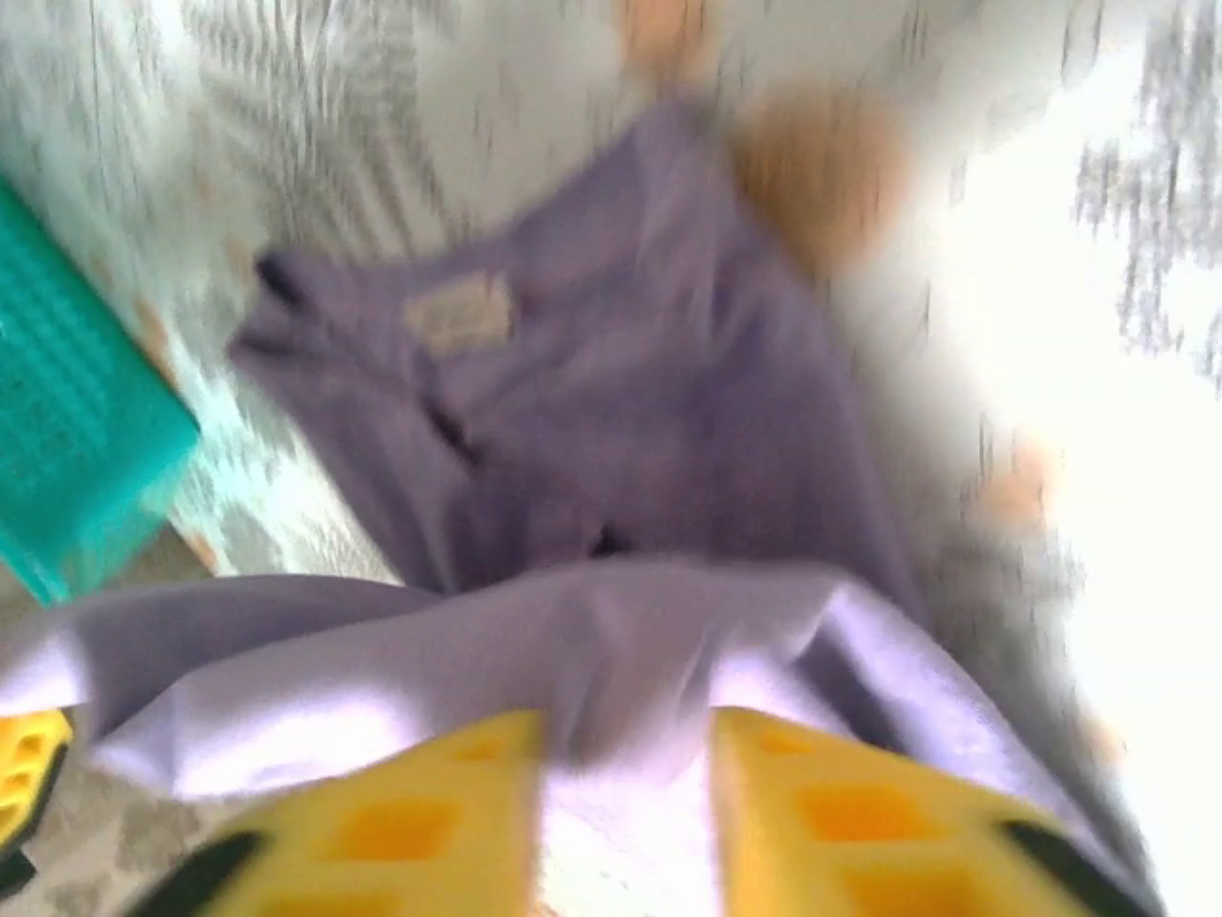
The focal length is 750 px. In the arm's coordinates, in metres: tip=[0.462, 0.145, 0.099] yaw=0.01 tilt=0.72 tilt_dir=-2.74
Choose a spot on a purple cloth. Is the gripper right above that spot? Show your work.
Purple cloth: at (663, 409)
Spot straight below the gripper: (894, 419)
Gap right in the image ≈ -0.050 m
Gap up in the image ≈ -0.015 m
Image right, in the arm's axes = (cos(yaw), sin(yaw)) = (cos(0.01), sin(0.01)) = (1.000, 0.010)
Image up, in the arm's axes = (-sin(yaw), cos(yaw)) = (-0.010, 1.000)
Move = gap right × image right + gap up × image up = -0.050 × (1.000, 0.010) + (-0.015) × (-0.010, 1.000) = (-0.050, -0.015) m
Target = tip + move = (0.462, 0.145) + (-0.050, -0.015) = (0.412, 0.130) m
Distance to move = √((-0.050)² + (-0.015)²) = 0.052 m
Lined up (within 0.02 m)? 0.052 ≥ 0.02, so no
